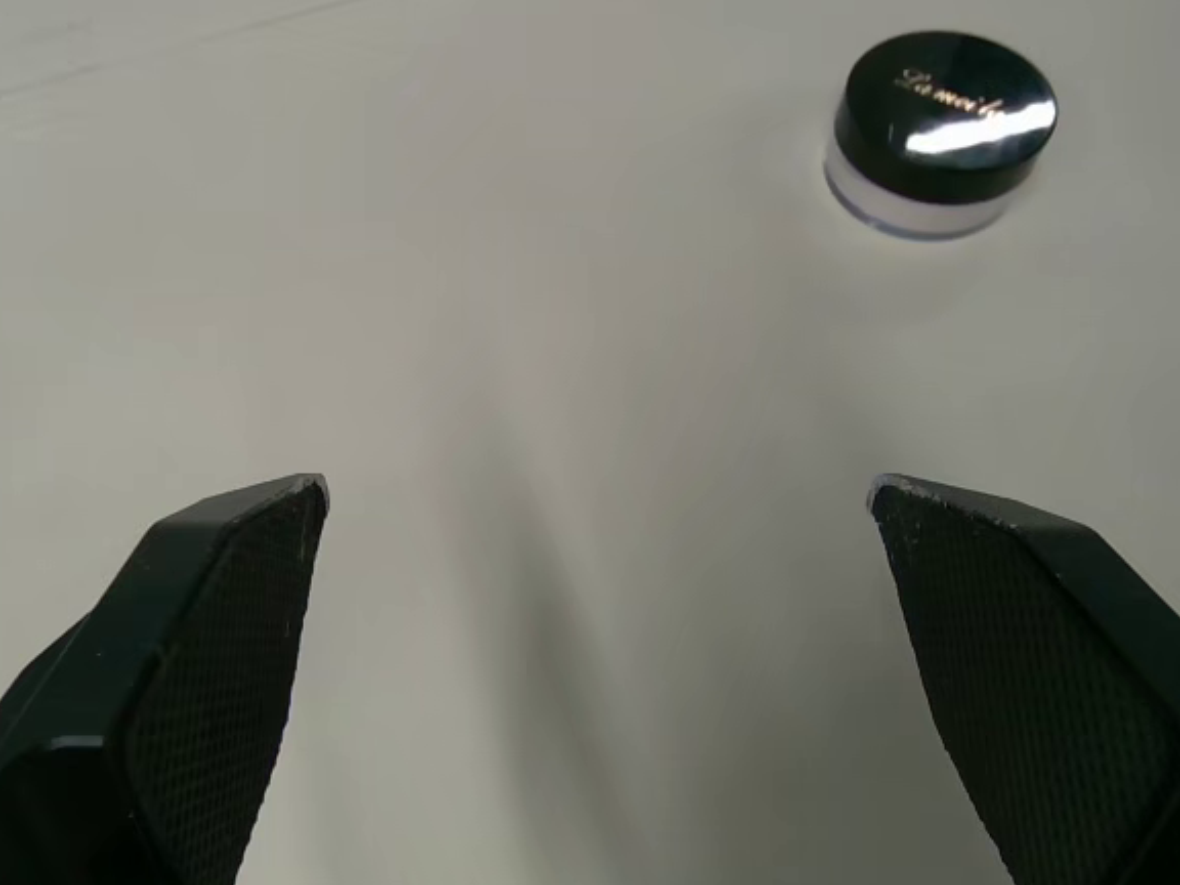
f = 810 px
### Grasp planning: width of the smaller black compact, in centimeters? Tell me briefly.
About 5.2 cm across.

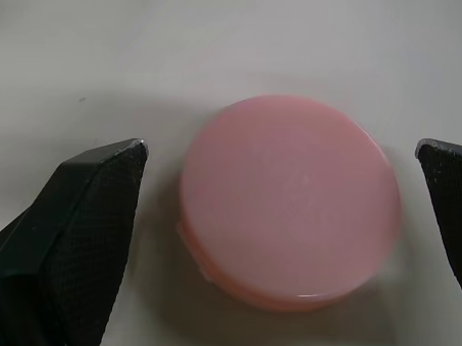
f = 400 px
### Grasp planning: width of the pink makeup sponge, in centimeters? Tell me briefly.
About 5.3 cm across.

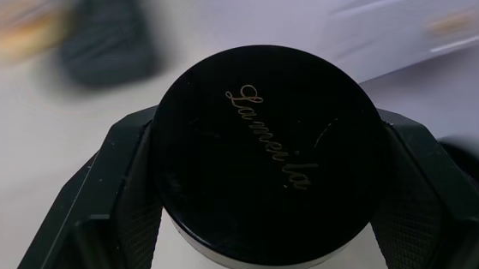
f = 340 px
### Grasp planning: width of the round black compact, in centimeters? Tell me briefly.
About 5.0 cm across.

